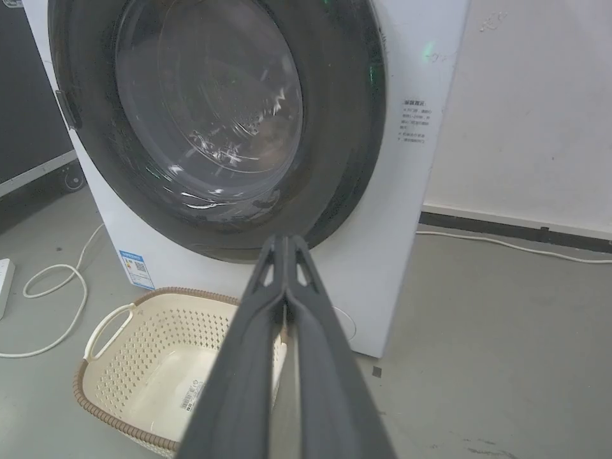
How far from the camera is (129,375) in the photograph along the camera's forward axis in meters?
0.54

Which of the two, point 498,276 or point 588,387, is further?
point 498,276

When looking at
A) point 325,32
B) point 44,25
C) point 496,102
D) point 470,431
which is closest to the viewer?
point 325,32

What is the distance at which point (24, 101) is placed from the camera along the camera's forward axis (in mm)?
925

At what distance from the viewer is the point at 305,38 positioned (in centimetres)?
31.6

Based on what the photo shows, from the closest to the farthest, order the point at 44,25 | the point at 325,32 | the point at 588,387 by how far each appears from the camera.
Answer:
the point at 325,32 → the point at 44,25 → the point at 588,387

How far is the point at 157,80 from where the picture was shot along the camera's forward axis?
1.491ft

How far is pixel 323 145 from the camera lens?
0.36m

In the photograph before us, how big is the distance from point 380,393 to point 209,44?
2.088 ft

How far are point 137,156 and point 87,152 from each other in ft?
0.30

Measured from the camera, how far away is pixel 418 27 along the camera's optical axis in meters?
0.31

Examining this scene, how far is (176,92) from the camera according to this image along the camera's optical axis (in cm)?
46.3

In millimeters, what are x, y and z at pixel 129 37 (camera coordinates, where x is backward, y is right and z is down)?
(-412, -249, -272)

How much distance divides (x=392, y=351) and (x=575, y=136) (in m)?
0.68

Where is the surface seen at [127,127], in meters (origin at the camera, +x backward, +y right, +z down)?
(-0.480, -0.291, -0.167)

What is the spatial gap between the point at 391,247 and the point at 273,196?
182 mm

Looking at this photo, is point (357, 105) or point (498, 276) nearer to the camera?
point (357, 105)

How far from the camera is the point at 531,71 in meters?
0.74

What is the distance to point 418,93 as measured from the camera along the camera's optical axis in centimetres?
33.9

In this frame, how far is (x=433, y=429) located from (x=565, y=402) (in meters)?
0.25

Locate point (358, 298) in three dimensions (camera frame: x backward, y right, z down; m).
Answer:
(-0.534, 0.087, 0.116)

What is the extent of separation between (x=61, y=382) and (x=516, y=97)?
46.63 inches

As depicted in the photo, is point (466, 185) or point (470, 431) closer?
point (470, 431)
